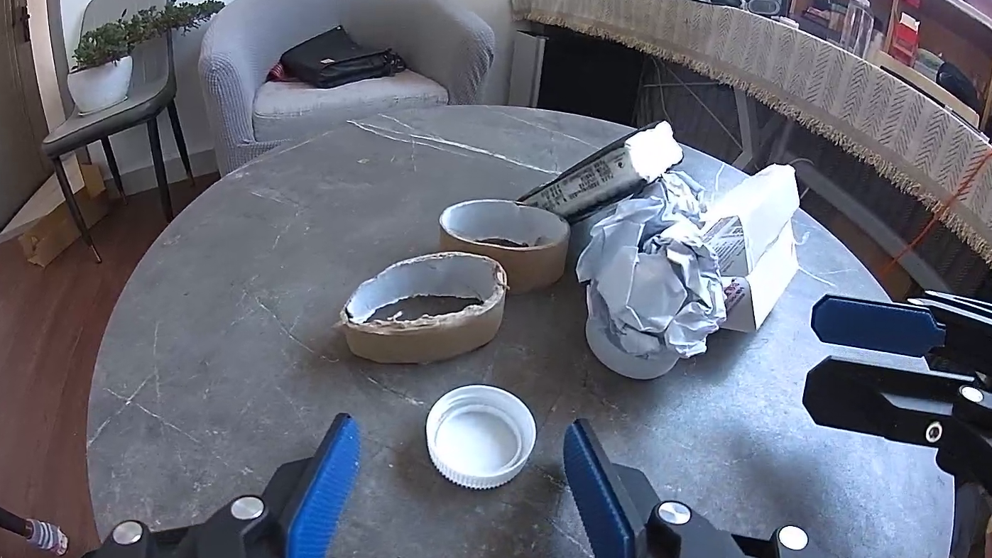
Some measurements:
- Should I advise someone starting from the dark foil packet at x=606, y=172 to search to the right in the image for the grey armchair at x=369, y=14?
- no
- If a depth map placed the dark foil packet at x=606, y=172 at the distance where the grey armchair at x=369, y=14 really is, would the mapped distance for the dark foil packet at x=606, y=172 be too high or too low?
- too high
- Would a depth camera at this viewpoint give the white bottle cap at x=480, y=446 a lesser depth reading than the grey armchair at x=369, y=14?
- yes
